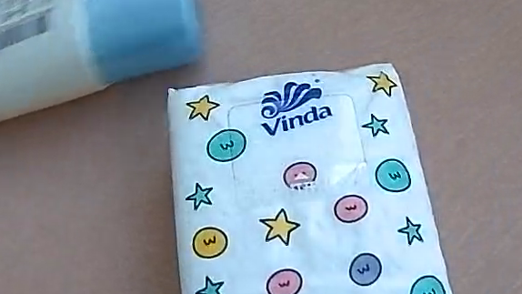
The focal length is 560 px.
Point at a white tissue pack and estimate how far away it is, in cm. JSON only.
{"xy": [316, 284], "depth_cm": 10.2}
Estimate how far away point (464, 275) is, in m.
0.135
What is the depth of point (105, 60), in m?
0.134
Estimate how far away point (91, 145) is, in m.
0.148
